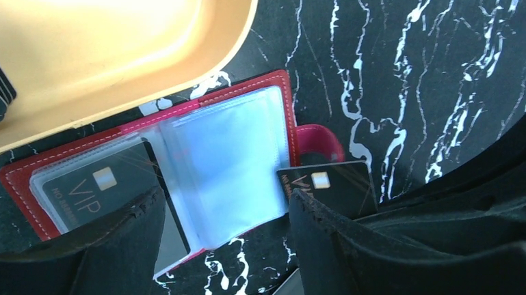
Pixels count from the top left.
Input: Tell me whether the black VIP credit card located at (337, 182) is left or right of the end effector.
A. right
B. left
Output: A
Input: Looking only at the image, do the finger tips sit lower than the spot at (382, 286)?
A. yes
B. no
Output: B
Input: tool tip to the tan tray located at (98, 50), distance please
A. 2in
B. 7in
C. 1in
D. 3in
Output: D
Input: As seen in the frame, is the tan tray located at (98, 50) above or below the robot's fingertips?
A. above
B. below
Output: A
